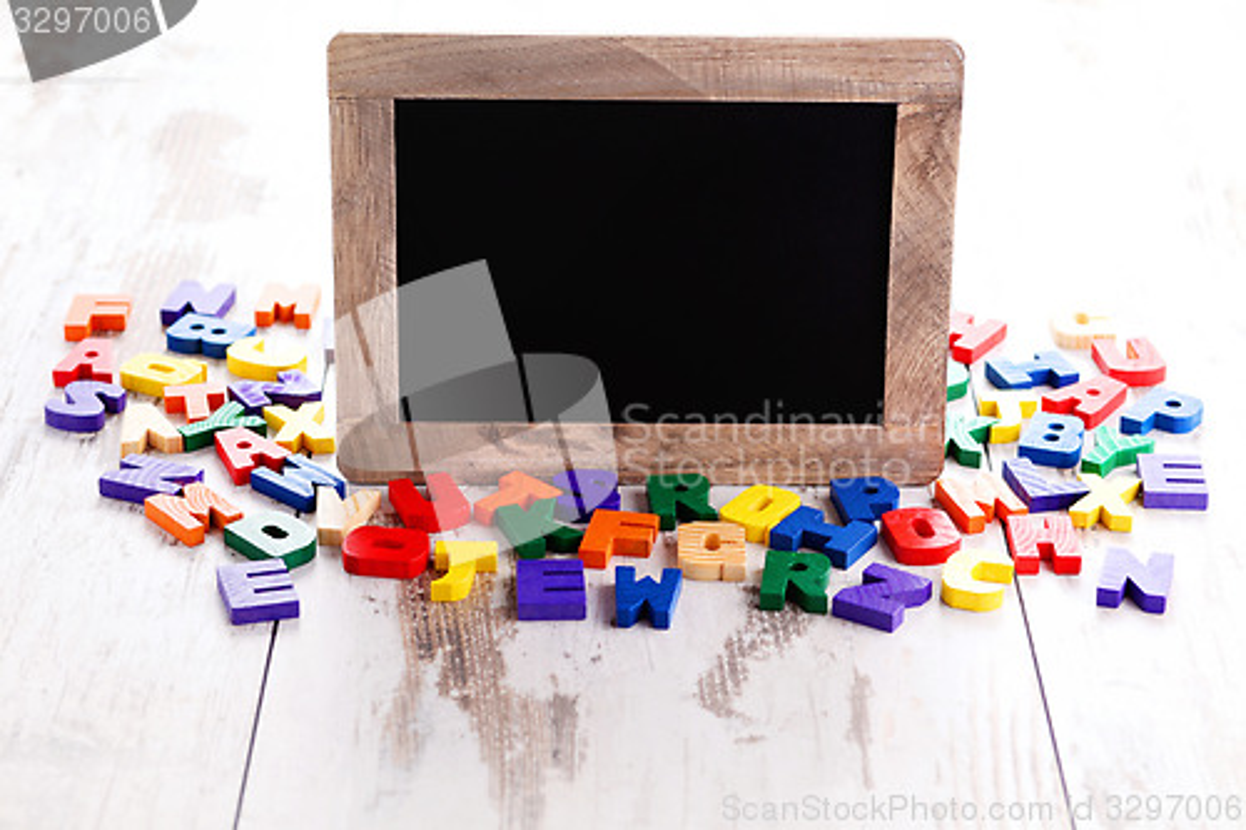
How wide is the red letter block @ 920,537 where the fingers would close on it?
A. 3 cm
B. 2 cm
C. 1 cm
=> A
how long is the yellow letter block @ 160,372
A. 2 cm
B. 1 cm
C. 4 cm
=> C
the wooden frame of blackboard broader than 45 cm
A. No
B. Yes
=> A
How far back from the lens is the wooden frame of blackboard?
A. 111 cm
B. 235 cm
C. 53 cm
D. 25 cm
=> A
